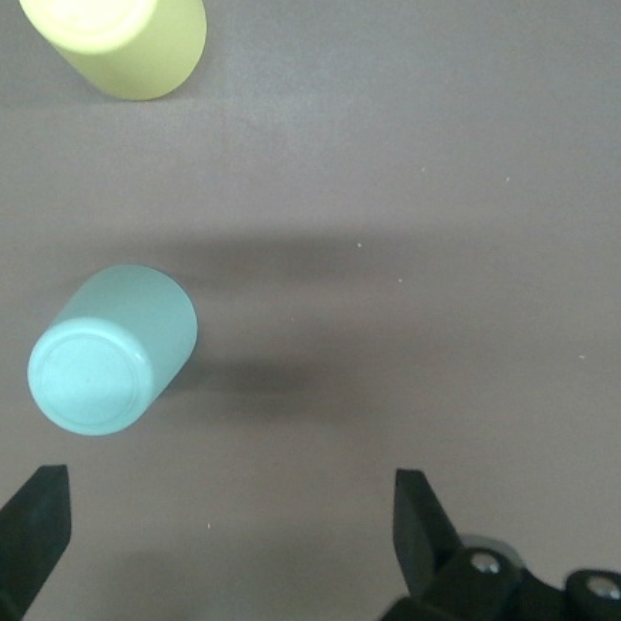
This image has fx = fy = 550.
Q: what's the in-plane offset to the small light blue plastic cup located at column 120, row 339 from the tool tip's line
A: Left 5.5 cm, up 2.6 cm.
Q: Is the yellow cup located at column 114, row 2 right of the gripper or left of it?
A: Left.
Q: What is the vertical displacement of the yellow cup located at column 114, row 2 from the gripper axis in the gripper's frame?
A: Up 16.0 cm.
Q: From the fingertips, how far forward (along the gripper axis) is the small light blue plastic cup located at column 120, row 339?
A: 7.9 cm.
